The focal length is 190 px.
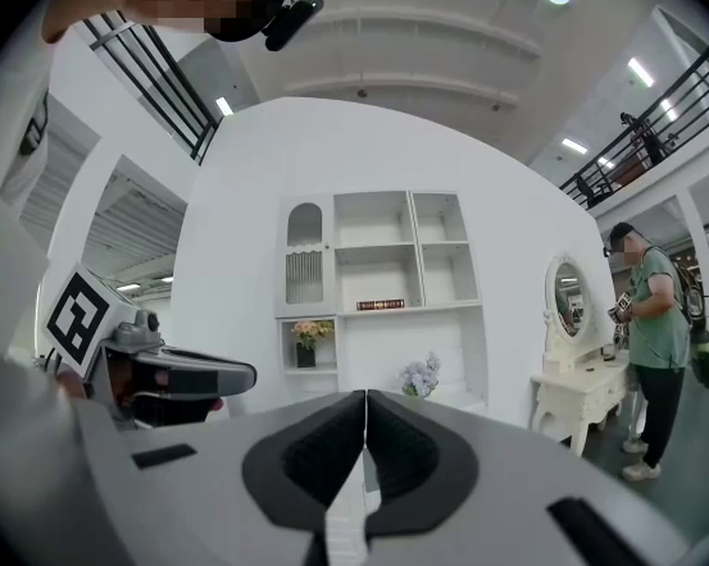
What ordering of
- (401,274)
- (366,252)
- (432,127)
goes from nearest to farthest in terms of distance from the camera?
1. (366,252)
2. (401,274)
3. (432,127)

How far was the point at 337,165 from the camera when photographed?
138.3cm

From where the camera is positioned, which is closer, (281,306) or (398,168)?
(281,306)

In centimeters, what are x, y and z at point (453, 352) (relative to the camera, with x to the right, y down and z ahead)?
(58.3, 40.9, 102.4)

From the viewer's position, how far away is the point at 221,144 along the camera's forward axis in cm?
164.9

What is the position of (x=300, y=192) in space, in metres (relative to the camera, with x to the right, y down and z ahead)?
(-0.394, -0.661, 1.349)

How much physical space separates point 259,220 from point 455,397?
1.702 m

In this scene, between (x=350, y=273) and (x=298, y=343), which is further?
(x=350, y=273)

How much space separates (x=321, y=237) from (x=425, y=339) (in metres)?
0.813

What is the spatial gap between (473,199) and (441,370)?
48.38 inches

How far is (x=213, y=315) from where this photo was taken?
3.976ft

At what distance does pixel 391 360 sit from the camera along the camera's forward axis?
3.417 feet

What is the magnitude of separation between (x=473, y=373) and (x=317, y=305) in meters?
0.907

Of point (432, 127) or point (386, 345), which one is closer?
point (386, 345)

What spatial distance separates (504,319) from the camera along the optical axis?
3.424ft

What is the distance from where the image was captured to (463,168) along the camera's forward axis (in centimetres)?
132.5

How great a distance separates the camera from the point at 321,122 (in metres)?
1.546

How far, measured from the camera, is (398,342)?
106.4 centimetres

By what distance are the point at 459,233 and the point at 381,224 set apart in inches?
19.12

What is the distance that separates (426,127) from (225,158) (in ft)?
6.264

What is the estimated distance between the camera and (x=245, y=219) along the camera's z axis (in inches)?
52.97

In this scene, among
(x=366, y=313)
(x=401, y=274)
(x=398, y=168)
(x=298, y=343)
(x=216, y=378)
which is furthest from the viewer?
(x=398, y=168)

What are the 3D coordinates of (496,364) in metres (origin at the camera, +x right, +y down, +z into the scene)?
(0.894, 0.502, 0.985)
